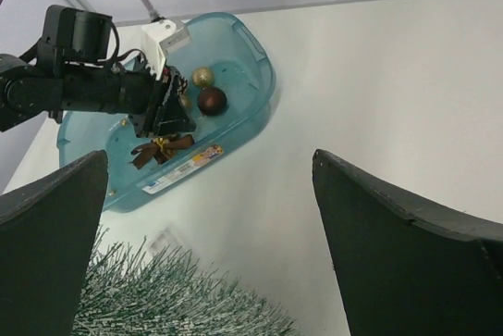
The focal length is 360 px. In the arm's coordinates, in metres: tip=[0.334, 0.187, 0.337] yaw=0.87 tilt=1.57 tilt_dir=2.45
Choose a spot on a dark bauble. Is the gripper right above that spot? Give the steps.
Dark bauble: pixel (212, 101)
Going straight down, the gripper lands at: (351, 305)
Gap right in the image: about -0.137 m
Gap up in the image: about 0.296 m
Image right, in the arm's axes = (cos(yaw), sin(yaw)) = (cos(0.87), sin(0.87)) = (0.645, 0.764)
Image up, in the arm's axes = (-sin(yaw), cos(yaw)) = (-0.764, 0.645)
Move = gap right * image right + gap up * image up = -0.137 * (0.645, 0.764) + 0.296 * (-0.764, 0.645) = (-0.315, 0.086) m
New position = tip + move = (0.334, 0.187) + (-0.315, 0.086) = (0.019, 0.273) m
Length of the move = sqrt((-0.315)^2 + 0.086^2) = 0.327 m
Lined up (within 0.02 m)? 0.327 >= 0.02, so no
